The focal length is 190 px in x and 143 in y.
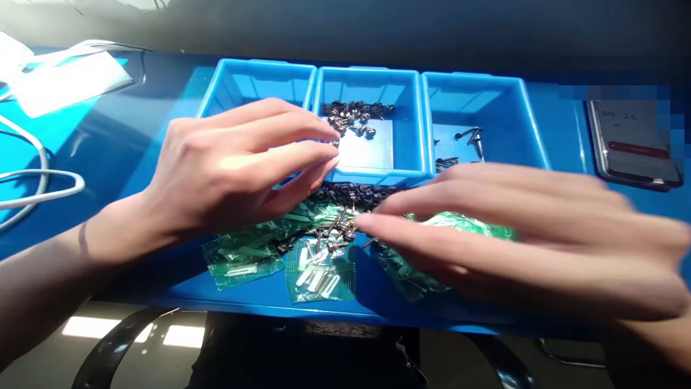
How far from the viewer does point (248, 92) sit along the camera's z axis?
0.676 feet

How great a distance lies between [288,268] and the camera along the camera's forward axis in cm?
16.2

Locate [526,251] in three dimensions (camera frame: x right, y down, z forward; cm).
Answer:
(6.0, 2.6, 7.6)

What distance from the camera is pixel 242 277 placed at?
0.503ft

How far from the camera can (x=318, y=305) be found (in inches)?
6.29

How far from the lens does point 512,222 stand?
0.268 ft

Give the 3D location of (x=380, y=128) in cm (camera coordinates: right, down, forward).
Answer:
(3.8, -9.9, 22.5)

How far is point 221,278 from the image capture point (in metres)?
0.150

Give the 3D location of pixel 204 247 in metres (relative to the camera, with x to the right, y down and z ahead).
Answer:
(-0.122, 0.061, 0.148)

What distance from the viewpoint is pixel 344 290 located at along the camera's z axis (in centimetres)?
16.6

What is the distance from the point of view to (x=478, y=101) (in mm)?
238

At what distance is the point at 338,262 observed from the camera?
0.564 feet

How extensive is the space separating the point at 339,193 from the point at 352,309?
0.131 meters
